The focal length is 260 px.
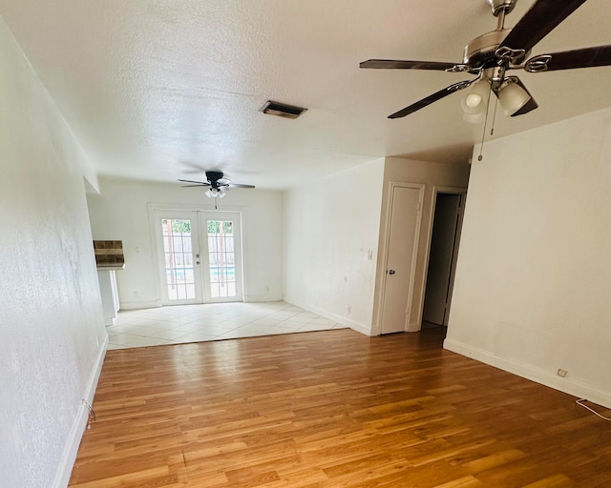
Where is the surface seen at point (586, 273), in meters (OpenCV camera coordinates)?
(2.41, 0.25, 2.25)

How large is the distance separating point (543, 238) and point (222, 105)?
3095 millimetres

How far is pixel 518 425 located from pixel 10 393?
3.07 metres

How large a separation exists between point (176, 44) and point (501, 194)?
316cm

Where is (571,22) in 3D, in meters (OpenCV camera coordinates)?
(1.20, -1.00, 1.19)

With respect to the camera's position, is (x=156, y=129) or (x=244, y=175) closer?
(x=156, y=129)

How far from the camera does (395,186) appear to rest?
3547mm

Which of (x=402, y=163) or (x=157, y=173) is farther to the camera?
(x=157, y=173)

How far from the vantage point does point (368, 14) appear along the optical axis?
1.15 m

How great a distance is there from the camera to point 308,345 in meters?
3.46

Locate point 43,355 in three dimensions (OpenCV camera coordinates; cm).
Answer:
(-136, 58, 137)

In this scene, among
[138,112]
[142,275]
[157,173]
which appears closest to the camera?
[138,112]

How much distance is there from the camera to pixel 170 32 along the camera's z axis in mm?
1243

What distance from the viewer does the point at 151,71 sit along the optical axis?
155 cm

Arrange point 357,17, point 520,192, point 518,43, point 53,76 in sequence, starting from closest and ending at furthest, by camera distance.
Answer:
point 518,43 < point 357,17 < point 53,76 < point 520,192

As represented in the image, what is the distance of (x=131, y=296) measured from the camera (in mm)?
5141

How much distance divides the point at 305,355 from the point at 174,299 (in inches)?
144

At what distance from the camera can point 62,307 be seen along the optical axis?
1.74m

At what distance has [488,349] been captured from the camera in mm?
2938

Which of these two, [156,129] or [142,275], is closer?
[156,129]

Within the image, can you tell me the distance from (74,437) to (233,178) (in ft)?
12.9

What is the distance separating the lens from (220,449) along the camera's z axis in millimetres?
1729

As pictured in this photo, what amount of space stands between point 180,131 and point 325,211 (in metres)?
2.73
